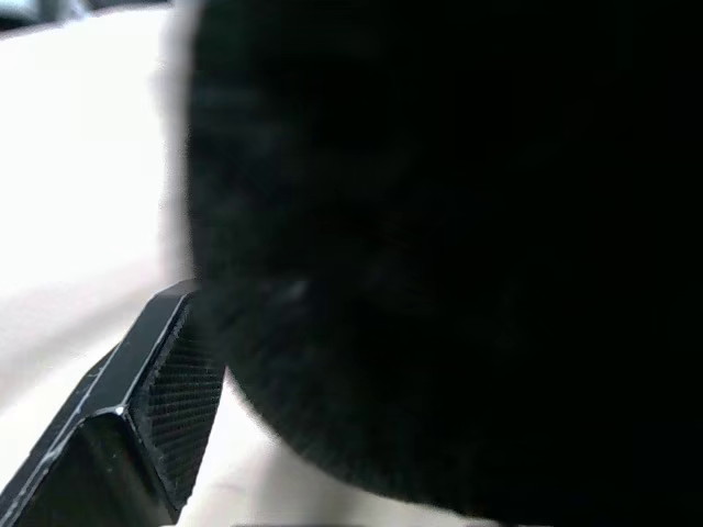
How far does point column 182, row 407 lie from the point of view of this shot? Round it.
3in.
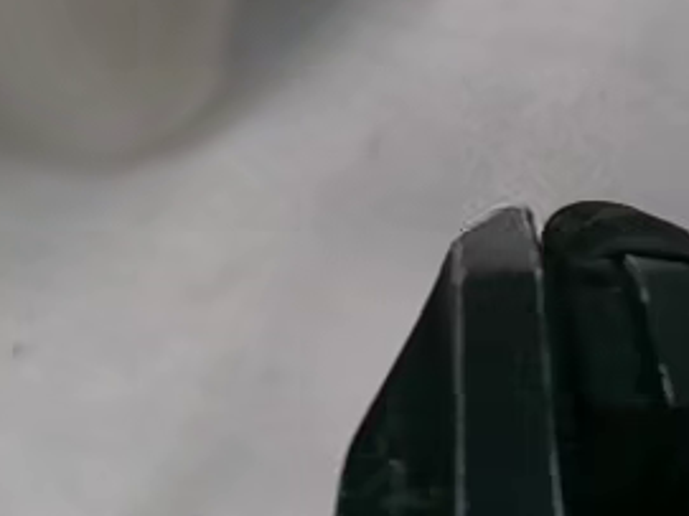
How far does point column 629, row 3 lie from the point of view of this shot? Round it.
7in.
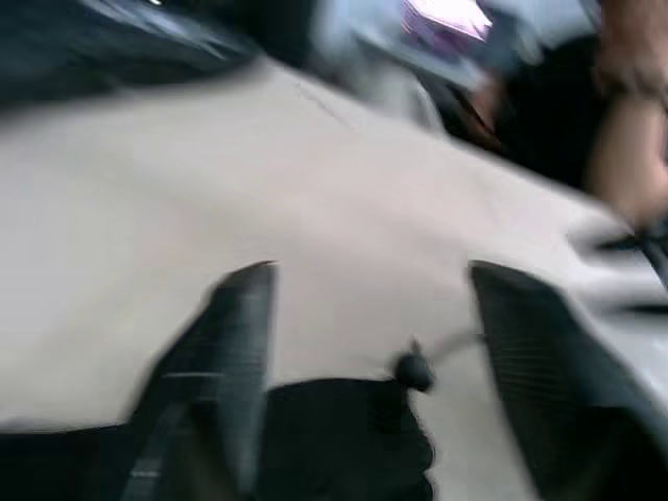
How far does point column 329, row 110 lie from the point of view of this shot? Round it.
22in.
